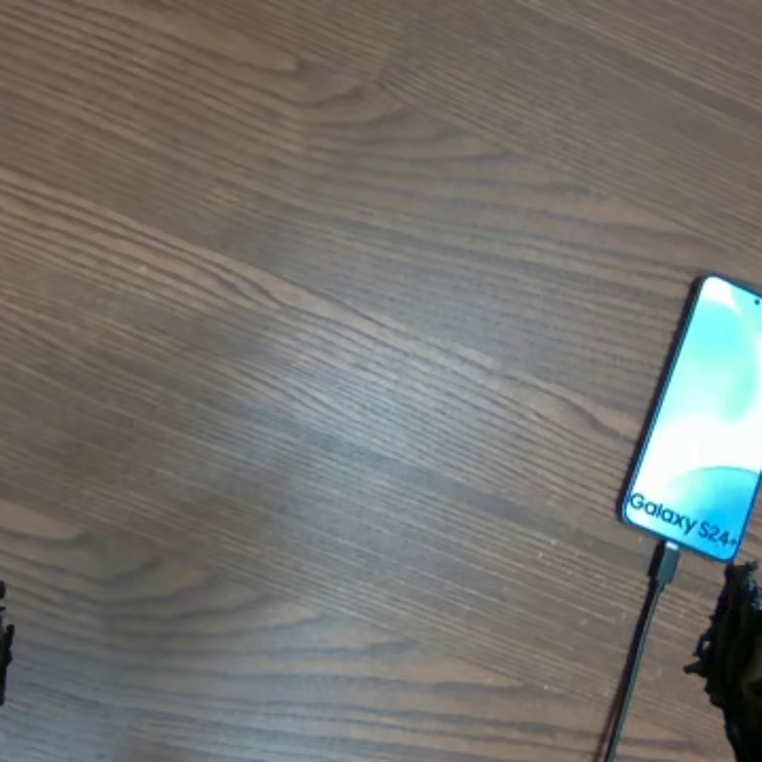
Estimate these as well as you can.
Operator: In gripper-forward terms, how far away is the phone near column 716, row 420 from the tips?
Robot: 27.8 centimetres.
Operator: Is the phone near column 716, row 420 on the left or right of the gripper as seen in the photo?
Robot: Right.
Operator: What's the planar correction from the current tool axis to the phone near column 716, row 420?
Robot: Right 22.0 centimetres, then down 12.3 centimetres.
